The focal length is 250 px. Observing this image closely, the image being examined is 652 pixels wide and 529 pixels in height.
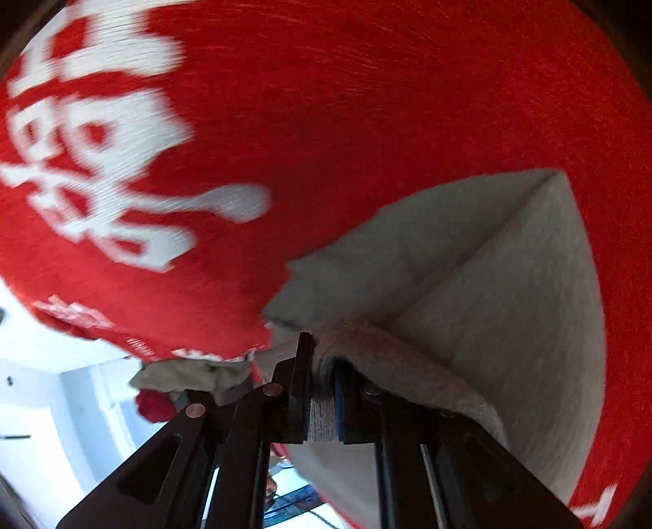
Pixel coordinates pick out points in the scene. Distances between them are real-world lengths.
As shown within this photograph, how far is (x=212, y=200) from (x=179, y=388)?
1.102m

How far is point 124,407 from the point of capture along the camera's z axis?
2144 millimetres

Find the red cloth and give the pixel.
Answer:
(366, 102)

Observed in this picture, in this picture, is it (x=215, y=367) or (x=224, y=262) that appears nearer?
(x=224, y=262)

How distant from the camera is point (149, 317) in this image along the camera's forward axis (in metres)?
0.251

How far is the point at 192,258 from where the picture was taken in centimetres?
14.3

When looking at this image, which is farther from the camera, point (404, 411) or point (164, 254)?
point (164, 254)

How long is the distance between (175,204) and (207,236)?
1.25 inches

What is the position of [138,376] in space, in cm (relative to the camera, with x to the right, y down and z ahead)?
(-86.8, 48.1, 89.6)

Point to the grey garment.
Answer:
[488,293]

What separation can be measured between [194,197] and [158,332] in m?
0.334

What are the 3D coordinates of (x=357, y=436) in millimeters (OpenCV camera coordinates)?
(12, 51, 67)

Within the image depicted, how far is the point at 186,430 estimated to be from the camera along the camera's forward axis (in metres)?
0.055

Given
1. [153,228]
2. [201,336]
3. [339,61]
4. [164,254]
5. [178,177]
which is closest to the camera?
[339,61]

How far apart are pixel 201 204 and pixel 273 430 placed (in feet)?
0.315

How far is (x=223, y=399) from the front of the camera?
2.910ft

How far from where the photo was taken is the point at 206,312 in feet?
0.836

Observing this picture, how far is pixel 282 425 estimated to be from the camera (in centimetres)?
6.9

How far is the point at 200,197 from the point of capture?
0.318 feet

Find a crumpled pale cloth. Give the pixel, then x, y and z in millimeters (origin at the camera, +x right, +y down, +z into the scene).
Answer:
(192,374), at (-520, 403, 871)
